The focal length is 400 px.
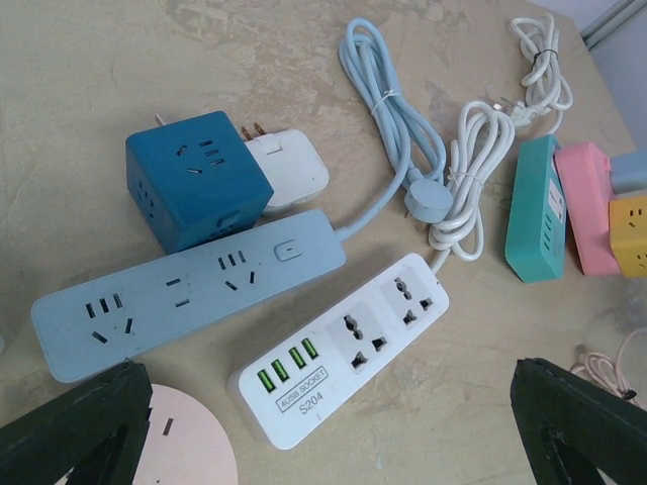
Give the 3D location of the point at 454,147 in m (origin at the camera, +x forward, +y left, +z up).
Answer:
(0.368, -0.121, 0.090)

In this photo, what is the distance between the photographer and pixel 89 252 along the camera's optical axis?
0.227m

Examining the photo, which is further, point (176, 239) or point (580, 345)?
point (580, 345)

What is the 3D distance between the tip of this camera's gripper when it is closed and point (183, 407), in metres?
0.129

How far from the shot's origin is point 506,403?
1.017 feet

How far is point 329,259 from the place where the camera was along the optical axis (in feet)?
0.852

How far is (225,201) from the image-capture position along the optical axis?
8.26 inches

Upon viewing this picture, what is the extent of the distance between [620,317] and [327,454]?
14.03 inches

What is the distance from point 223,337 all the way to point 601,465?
20.7cm

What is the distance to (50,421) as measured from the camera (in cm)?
6.4

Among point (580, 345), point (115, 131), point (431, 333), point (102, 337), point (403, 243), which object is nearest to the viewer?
point (102, 337)

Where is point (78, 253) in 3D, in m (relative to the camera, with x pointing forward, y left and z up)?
(0.225, 0.142, -0.005)

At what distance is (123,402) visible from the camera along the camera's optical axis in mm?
84

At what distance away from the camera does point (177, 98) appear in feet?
0.949

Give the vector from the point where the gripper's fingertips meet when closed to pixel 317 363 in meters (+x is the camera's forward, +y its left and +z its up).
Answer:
(0.134, 0.005, -0.036)

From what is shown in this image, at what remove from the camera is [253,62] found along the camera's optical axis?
1.090 feet

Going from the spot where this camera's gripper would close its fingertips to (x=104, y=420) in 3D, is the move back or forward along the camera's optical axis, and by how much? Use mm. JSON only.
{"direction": "back", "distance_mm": 19}

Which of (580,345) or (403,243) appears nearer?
(403,243)

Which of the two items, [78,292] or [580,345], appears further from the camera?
[580,345]

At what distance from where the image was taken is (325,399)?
0.222 meters

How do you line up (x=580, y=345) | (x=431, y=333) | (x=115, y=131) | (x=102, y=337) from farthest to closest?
1. (x=580, y=345)
2. (x=431, y=333)
3. (x=115, y=131)
4. (x=102, y=337)

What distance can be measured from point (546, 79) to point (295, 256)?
0.427m

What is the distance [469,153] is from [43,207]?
333 mm

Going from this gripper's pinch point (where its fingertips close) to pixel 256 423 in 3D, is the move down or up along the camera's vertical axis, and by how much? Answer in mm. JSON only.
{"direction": "down", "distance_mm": 61}

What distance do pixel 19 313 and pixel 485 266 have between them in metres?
0.341

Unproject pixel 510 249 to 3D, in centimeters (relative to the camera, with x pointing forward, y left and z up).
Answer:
(34.9, -16.4, -0.5)
